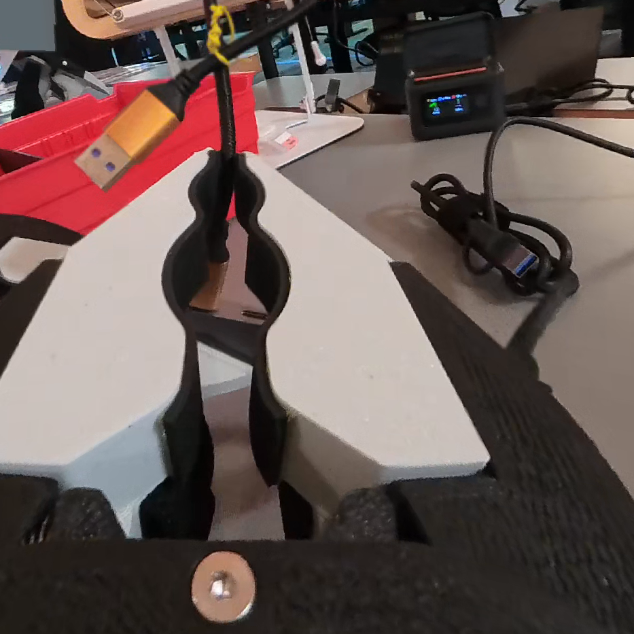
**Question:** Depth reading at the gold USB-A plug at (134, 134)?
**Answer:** Depth: 125 mm.

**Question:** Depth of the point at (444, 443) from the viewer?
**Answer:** The depth is 74 mm.

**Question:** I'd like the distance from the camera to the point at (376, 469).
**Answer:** Around 71 mm.

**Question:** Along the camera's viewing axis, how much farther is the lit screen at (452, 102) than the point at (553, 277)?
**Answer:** Approximately 187 mm.

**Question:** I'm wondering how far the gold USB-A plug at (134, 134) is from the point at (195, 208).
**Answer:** approx 37 mm

